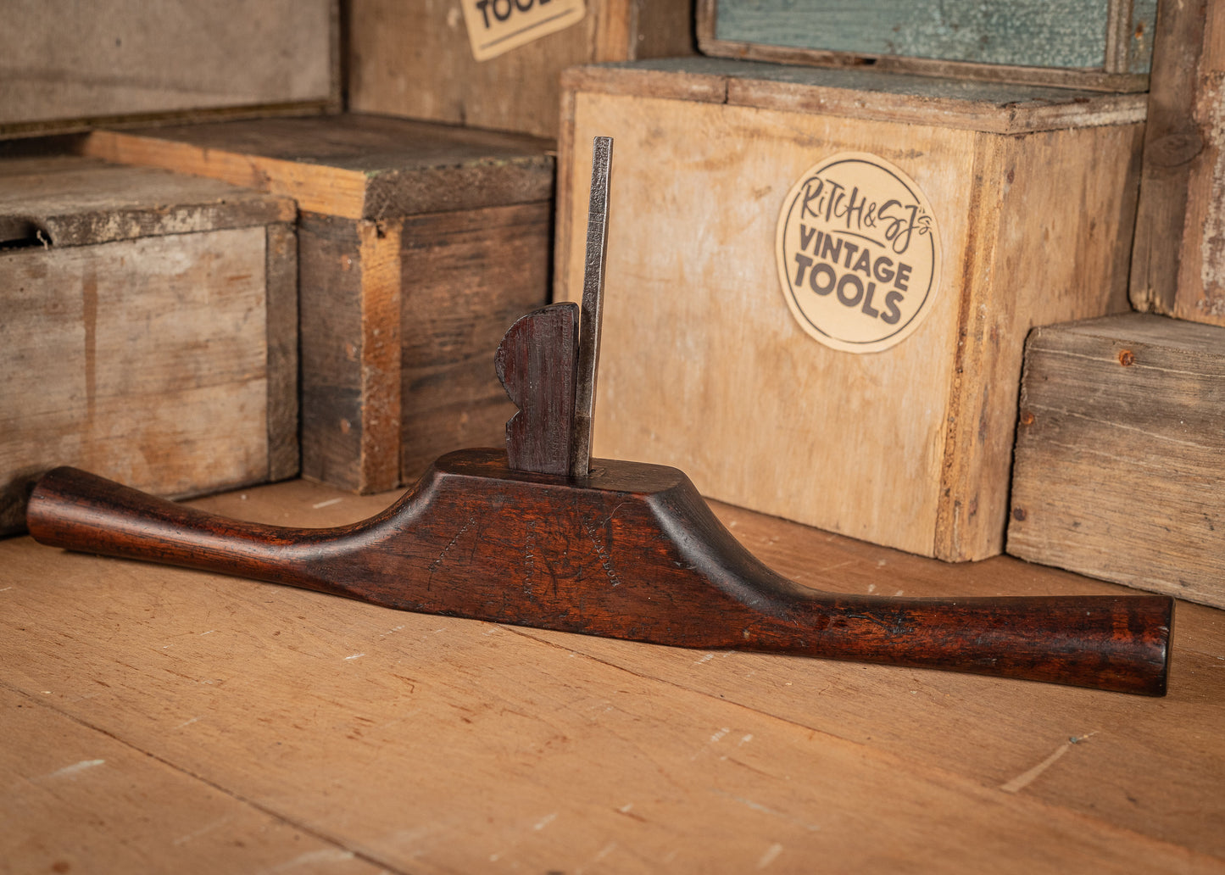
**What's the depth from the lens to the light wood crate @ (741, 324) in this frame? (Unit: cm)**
88.5 cm

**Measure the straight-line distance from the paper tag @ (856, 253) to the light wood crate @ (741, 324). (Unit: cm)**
6.2 cm

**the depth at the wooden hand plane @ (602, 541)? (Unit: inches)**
28.8 in

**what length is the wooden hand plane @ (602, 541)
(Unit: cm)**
38.4 cm

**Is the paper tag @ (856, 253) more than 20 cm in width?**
no

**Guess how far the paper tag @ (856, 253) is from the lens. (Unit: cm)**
84.9 cm

